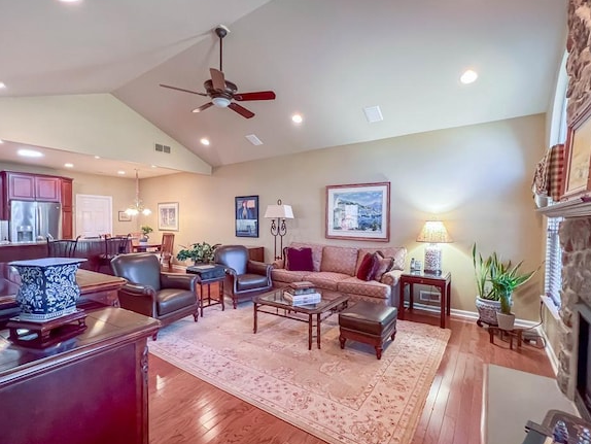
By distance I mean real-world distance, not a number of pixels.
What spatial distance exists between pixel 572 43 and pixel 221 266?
176 inches

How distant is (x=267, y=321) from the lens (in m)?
3.93

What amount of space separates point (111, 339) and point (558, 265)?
4022 mm

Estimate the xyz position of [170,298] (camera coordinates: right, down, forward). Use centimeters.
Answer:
(-149, 90, 347)

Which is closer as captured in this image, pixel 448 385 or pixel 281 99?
pixel 448 385

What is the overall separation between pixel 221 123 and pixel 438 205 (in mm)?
4041

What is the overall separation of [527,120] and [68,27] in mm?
5270

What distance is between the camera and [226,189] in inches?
281

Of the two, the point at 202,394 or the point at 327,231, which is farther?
the point at 327,231

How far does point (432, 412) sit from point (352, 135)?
161 inches

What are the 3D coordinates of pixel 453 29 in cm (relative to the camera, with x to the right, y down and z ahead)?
(158, -193, 302)

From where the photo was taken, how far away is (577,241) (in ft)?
6.62

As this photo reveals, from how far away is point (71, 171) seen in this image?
7.57m

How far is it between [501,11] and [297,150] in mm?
3649

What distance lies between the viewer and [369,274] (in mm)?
4397

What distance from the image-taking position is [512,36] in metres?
2.96

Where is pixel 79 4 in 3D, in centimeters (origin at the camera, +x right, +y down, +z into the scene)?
(-181, -182, 249)

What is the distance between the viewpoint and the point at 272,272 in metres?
5.02

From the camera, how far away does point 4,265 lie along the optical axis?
209cm

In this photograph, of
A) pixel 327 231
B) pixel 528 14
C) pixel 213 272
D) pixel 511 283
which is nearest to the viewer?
pixel 528 14

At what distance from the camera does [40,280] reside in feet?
3.53

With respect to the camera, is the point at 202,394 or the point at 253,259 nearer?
the point at 202,394

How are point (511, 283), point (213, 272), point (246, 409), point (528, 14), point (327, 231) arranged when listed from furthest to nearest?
point (327, 231)
point (213, 272)
point (511, 283)
point (528, 14)
point (246, 409)
